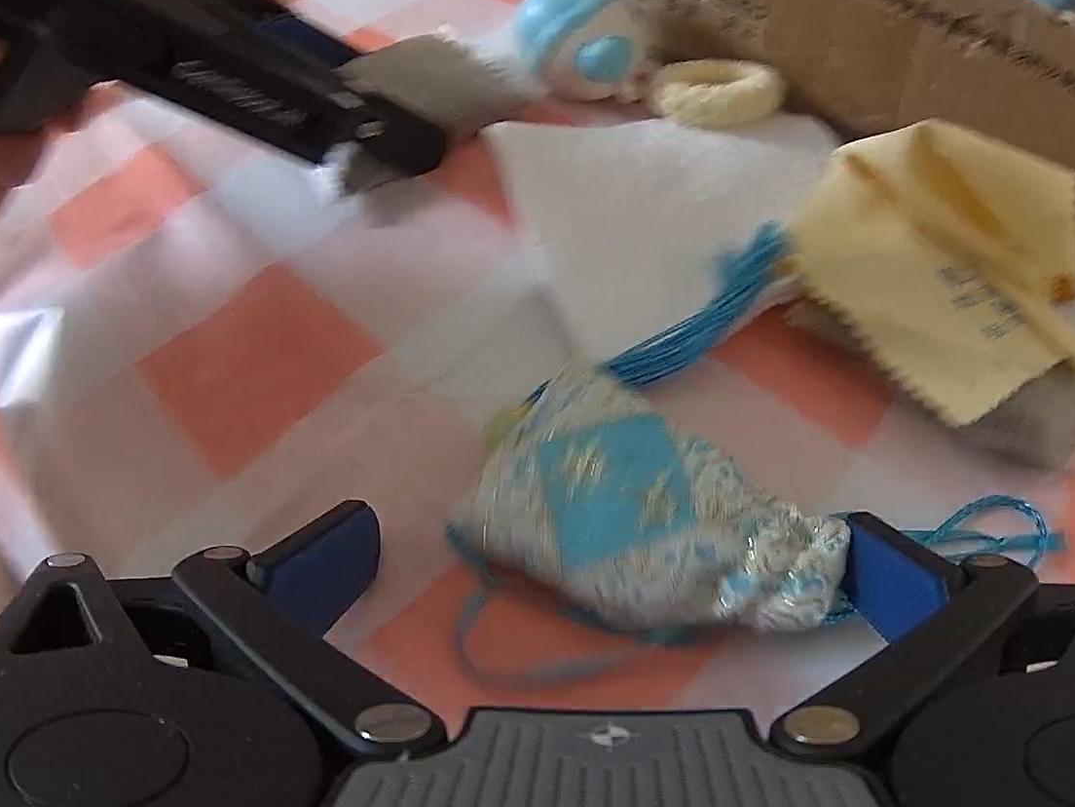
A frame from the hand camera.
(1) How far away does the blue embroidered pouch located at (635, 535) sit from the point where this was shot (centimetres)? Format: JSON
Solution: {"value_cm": 13.3}
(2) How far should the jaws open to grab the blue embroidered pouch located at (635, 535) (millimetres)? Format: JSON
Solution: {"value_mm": 42}
